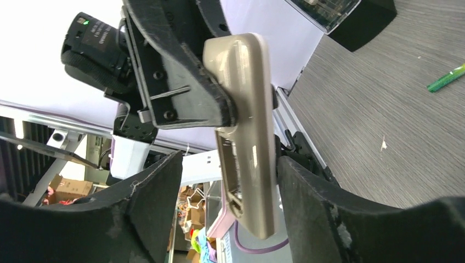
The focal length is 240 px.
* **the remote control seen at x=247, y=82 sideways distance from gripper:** 1 centimetre right
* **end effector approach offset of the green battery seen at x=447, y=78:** 14 centimetres
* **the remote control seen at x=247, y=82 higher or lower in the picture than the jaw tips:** higher
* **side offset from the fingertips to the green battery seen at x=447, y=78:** 25 centimetres right
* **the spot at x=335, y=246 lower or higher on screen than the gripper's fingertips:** lower
